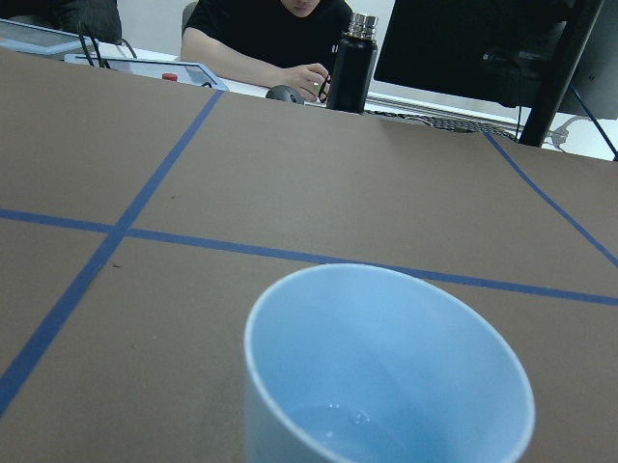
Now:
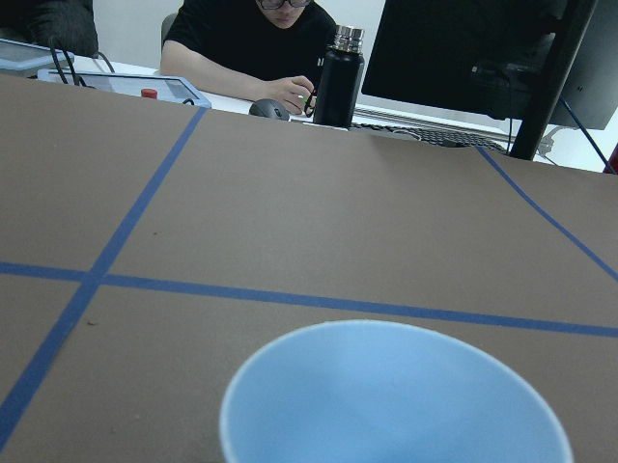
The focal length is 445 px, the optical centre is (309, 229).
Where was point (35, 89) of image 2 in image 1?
[63, 71]
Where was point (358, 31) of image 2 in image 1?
[372, 18]
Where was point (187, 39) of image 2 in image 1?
[207, 26]
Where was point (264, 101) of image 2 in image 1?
[280, 88]
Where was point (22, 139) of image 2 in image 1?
[54, 113]
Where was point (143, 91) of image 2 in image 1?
[164, 75]
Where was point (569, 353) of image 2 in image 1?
[547, 312]
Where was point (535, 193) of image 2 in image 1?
[537, 176]
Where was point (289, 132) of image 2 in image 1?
[302, 115]
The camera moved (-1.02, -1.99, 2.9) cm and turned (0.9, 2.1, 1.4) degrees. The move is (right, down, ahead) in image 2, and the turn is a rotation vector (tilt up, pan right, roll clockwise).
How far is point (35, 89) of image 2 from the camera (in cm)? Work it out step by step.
In image 1: (63, 71)
Lens distortion: small
With the camera's turn undone = (63, 71) rotated by (-0.9, -2.1, -1.4) degrees = (39, 82)
Parallax in y = 82 - 89 = -7 px, too small to triangulate
Depth by eye ≈ 54.7 cm
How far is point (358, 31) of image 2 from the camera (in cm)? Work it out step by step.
In image 1: (372, 18)
Lens distortion: small
With the camera's turn undone = (372, 18) rotated by (-0.9, -2.1, -1.4) degrees = (350, 26)
Parallax in x = 350 - 358 = -8 px, too small to triangulate
Depth by eye ≈ 73.0 cm
